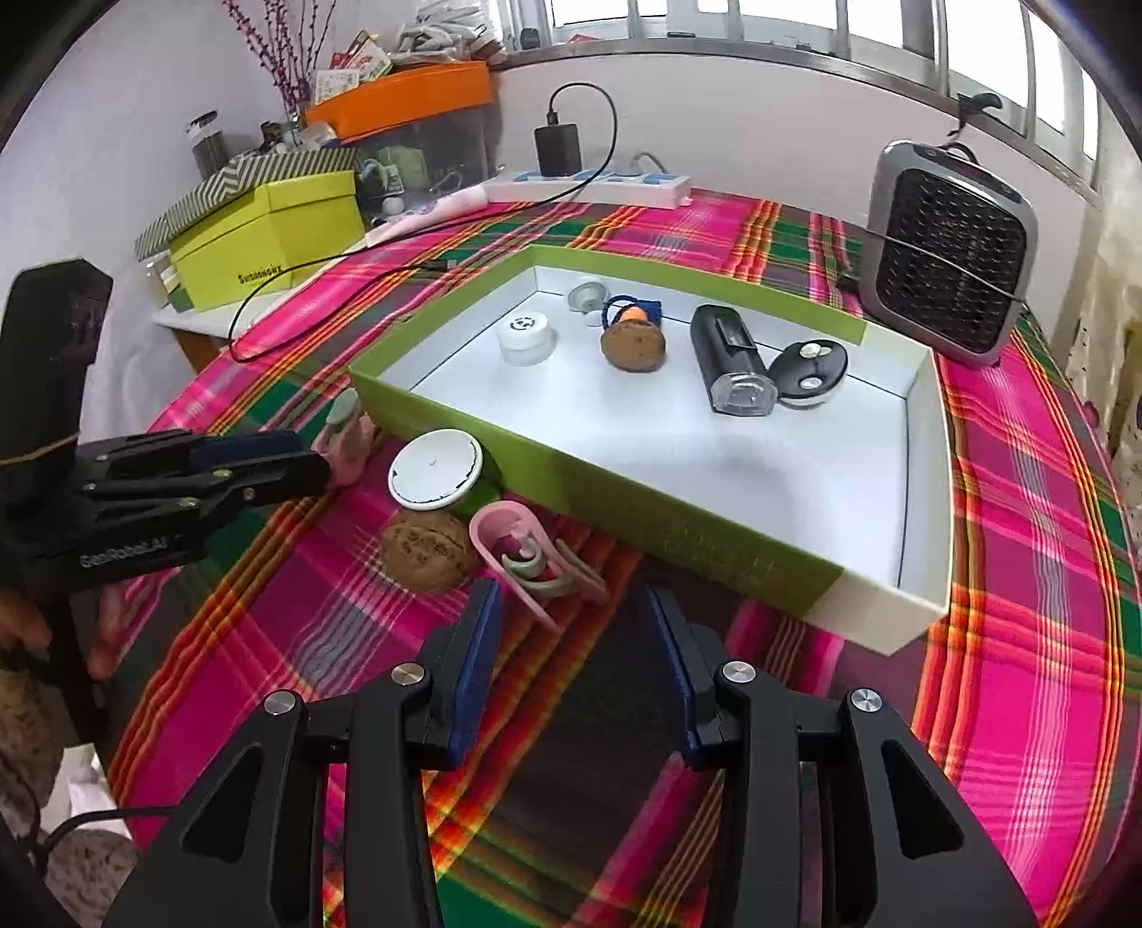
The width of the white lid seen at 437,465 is 3.4 centimetres.
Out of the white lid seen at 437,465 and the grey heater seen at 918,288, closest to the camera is the white lid.
